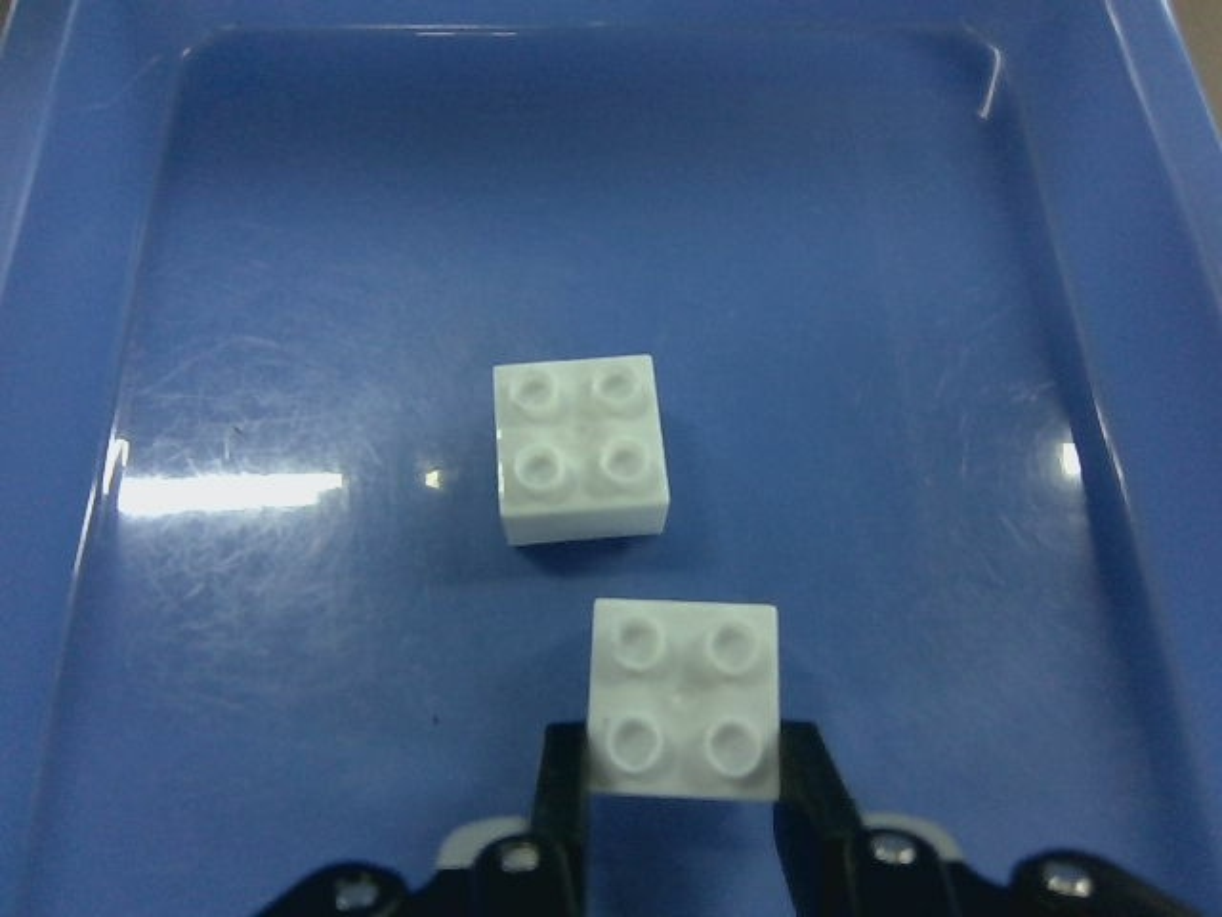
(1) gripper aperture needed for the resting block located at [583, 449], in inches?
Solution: 1.2 in
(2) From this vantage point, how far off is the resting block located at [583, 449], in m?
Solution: 0.168 m
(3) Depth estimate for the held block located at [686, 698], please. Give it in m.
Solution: 0.146 m
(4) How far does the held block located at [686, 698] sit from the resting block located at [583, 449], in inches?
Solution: 2.0 in
